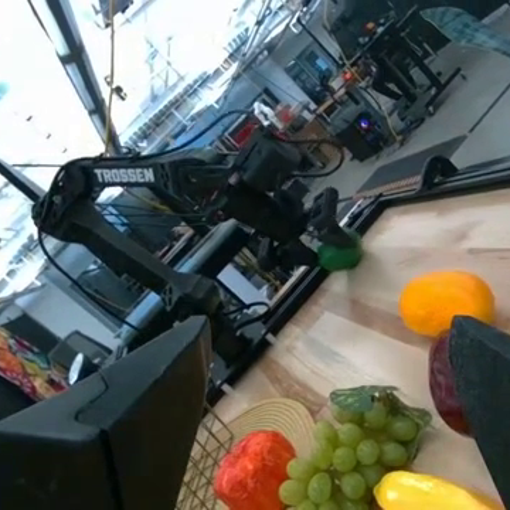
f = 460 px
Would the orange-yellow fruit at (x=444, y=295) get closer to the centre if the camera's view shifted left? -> no
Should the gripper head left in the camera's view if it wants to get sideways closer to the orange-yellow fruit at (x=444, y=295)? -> no
